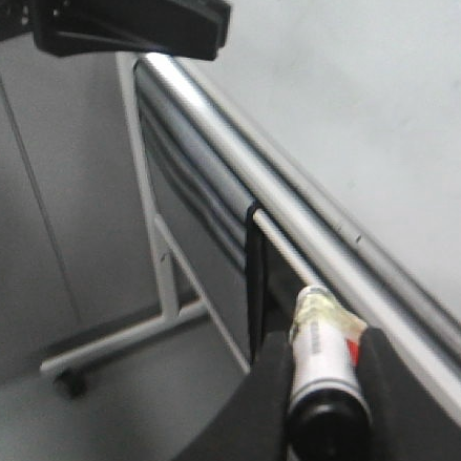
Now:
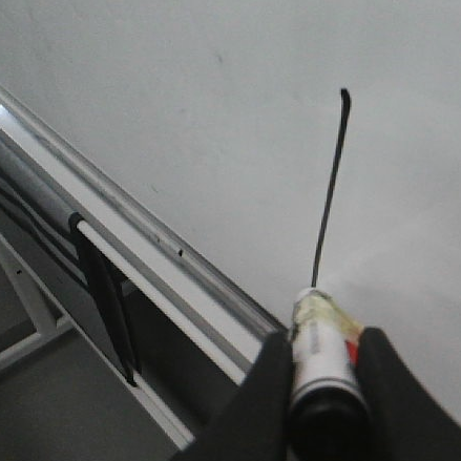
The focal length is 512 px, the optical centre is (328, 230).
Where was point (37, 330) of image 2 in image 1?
[163, 313]
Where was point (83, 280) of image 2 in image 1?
[241, 264]
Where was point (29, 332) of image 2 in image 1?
[156, 314]
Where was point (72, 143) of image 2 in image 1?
[280, 144]
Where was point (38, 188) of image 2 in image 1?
[224, 181]
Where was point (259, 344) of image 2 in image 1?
[411, 328]
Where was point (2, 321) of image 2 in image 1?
[138, 299]
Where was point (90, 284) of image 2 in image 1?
[247, 268]
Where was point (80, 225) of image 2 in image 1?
[256, 214]
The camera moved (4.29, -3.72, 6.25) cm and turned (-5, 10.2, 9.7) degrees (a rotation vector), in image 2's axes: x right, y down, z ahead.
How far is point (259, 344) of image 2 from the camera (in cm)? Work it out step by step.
Match in image 1: (411, 328)
Lens distortion: small
Corrected for the turn = (411, 328) rotated by (5, -10.2, -9.7) degrees = (330, 274)
Disparity in x = 330 - 259 = 71 px
Pixels from centre = 330 - 328 = 2 px
Depth = (focal length * move right - pixels from centre * move ahead) / disparity = (512 * 4.29 - 2 * 6.25) / 71 = (2196.48 - 12.5) / 71 = 2183.98 / 71 = 30.8 cm
